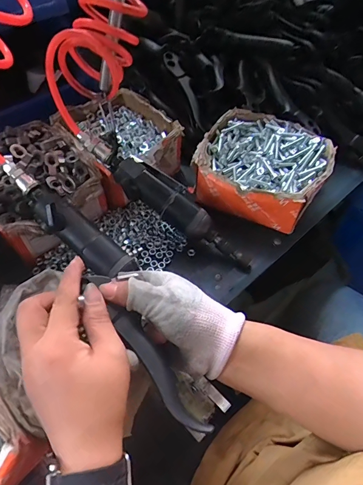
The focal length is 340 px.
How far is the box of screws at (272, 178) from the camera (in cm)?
49.5
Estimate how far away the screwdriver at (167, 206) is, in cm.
43.6
